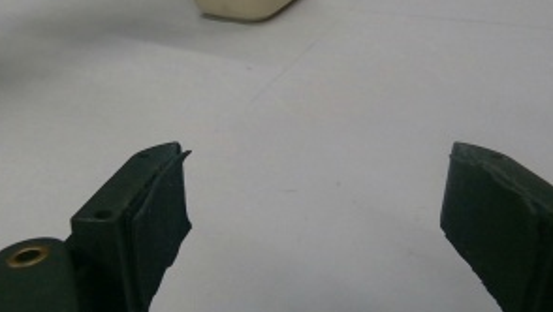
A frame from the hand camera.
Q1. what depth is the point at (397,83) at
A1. Approximately 23.2 centimeters.

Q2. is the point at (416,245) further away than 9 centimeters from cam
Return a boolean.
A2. True

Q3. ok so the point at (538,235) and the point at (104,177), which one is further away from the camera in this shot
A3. The point at (104,177).

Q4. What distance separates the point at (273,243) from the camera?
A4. Approximately 16.3 centimeters.

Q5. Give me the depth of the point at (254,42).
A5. Approximately 29.7 centimeters.

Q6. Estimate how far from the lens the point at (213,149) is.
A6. Approximately 21.2 centimeters.

